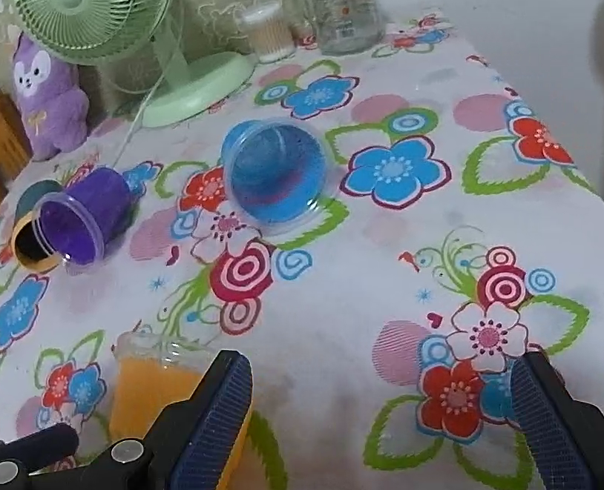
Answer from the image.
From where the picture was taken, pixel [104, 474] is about 2.8 in away.
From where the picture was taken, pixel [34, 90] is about 23.1 in away.
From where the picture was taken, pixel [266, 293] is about 11.2 in away.
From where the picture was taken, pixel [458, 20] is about 24.3 in away.
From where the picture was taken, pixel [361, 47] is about 20.4 in away.
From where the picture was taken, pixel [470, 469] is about 6.7 in away.
